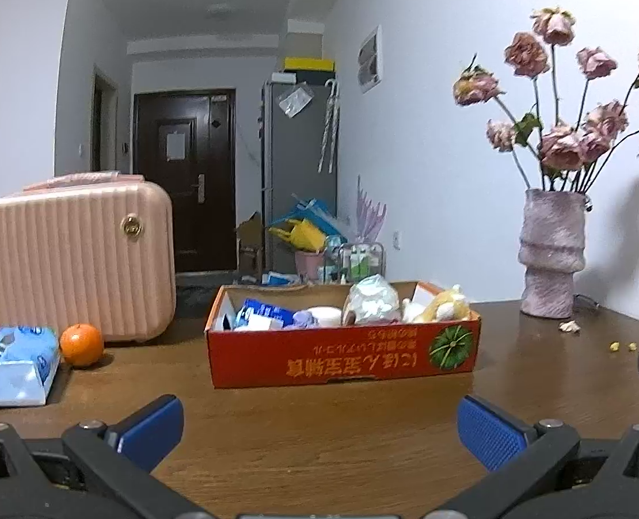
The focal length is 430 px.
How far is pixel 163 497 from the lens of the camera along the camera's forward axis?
0.063 m

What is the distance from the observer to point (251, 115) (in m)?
4.746

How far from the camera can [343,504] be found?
0.924 ft

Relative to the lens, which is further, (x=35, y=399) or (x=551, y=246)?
(x=551, y=246)

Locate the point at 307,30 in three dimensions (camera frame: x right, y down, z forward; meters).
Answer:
(-0.111, -2.144, 3.627)

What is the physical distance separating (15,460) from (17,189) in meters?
3.032

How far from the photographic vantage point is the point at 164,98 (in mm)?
4480

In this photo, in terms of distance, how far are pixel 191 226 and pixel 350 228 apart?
8.253 feet

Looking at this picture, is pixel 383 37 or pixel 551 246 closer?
pixel 551 246

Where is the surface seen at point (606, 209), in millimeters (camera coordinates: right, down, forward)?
(646, -126, 814)

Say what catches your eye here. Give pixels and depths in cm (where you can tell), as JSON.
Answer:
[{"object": "red cardboard box", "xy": [345, 363], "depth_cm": 48.5}, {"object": "blue tissue pack", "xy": [15, 366], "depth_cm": 37.9}, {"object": "pink ribbed case", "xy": [80, 263], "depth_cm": 55.1}, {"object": "blue-and-white pack", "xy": [261, 312]}, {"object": "counter", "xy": [324, 444], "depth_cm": 36.3}, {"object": "yellow plush toy", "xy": [445, 306], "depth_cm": 50.7}]

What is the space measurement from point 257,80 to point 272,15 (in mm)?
995

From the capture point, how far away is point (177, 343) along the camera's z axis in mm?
616

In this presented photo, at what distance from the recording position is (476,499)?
63 millimetres

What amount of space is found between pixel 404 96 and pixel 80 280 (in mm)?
1783

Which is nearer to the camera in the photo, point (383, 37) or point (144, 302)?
point (144, 302)

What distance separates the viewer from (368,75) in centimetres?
241.8

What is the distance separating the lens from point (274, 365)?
47.4cm
